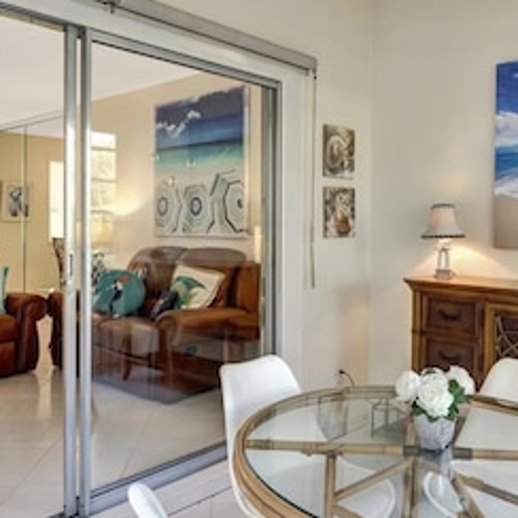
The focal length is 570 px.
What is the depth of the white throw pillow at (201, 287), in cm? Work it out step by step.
Endpoints: (171, 277), (225, 277)
Physical size ≈ 31.4 cm
Apparent size = 225 - 171 = 54 px
Depth = focal length × physical size / apparent size = 570 × 31.4 / 54 = 331.4 cm
